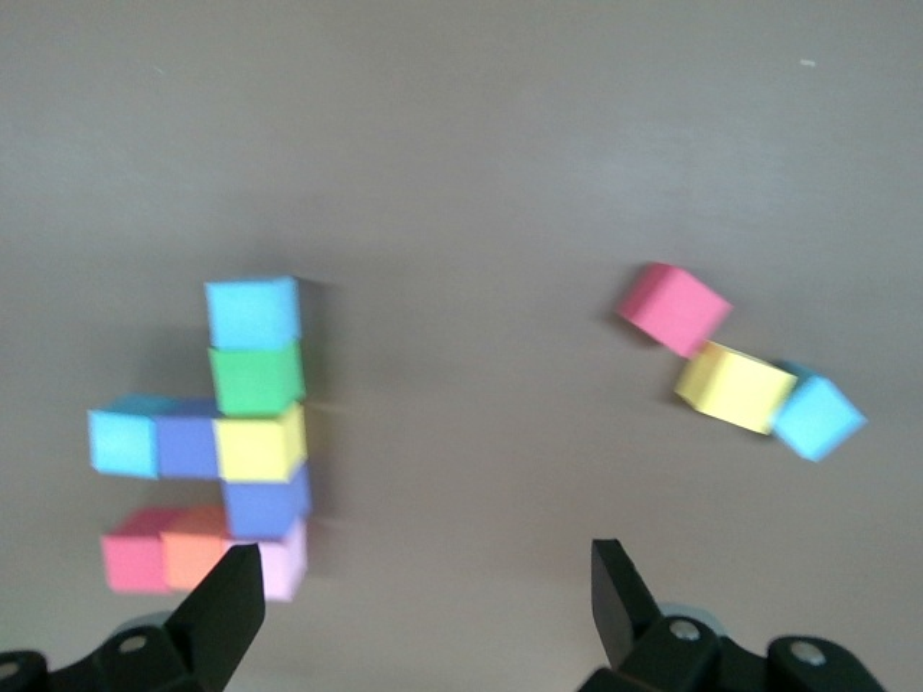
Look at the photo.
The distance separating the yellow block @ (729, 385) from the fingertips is 41.9 cm.
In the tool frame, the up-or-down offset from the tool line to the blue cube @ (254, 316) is 4.9 cm up.
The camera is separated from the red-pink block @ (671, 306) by 48.6 cm.
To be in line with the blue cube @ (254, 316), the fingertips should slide 17.3 cm left.
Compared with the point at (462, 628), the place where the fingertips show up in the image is higher.
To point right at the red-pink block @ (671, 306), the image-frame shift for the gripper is up.
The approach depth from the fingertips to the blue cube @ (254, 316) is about 34.0 cm.
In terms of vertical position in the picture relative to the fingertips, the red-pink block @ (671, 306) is further up.
